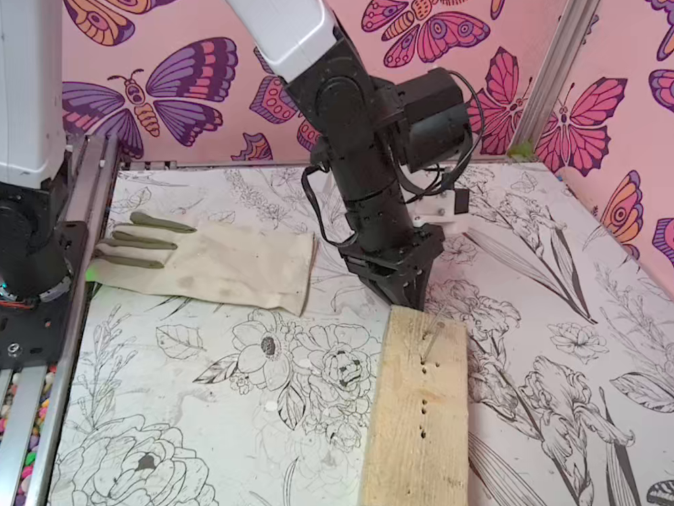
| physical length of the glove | 25.7 cm |
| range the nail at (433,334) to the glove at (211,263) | 26.7 cm |
